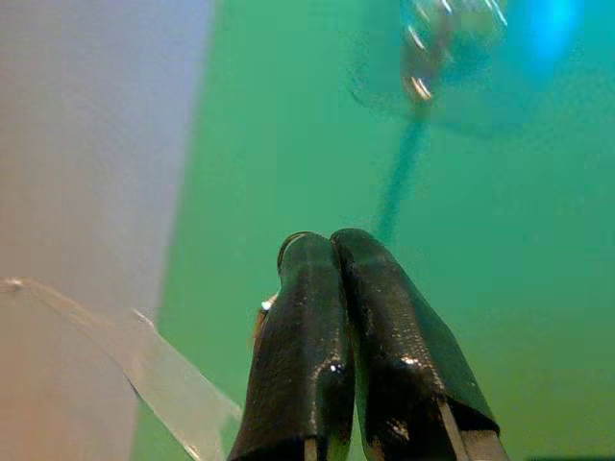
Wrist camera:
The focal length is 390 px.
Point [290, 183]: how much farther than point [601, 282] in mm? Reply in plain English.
The additional distance from the camera to point [290, 183], beyond point [601, 282], is 54 mm.
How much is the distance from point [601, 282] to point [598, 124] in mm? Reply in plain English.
From point [601, 282] to point [598, 124] it is 38 mm.
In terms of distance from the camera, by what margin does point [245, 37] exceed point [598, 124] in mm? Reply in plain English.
The extra depth of point [245, 37] over point [598, 124] is 63 mm.
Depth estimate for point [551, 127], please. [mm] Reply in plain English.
From the viewpoint of this photo, point [551, 127] is 98 mm away.
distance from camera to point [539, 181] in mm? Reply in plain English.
The z-distance from the camera to point [539, 181] is 101 mm.
